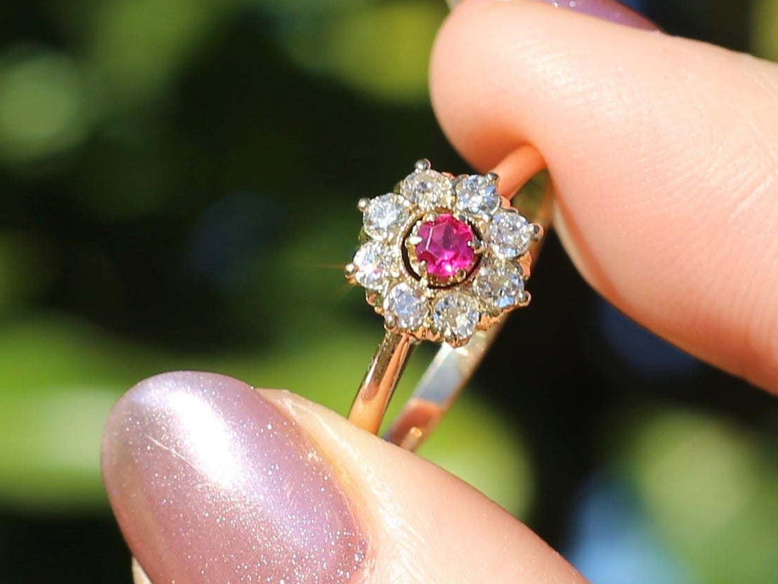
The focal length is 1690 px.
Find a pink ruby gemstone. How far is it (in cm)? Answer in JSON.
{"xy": [445, 247], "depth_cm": 9.3}
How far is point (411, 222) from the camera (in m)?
0.093
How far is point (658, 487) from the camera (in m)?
0.125
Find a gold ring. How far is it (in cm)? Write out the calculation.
Position in the image: (443, 280)
Opposite edges: (376, 429), (525, 147)
Size in pixels = sqrt((525 - 376)^2 + (429 - 147)^2) = 319 px
Real size ≈ 1.8 cm
Depth = focal length * real size / size in pixels = 1690 * 1.8 / 319 = 9.5 cm
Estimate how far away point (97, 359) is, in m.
0.108
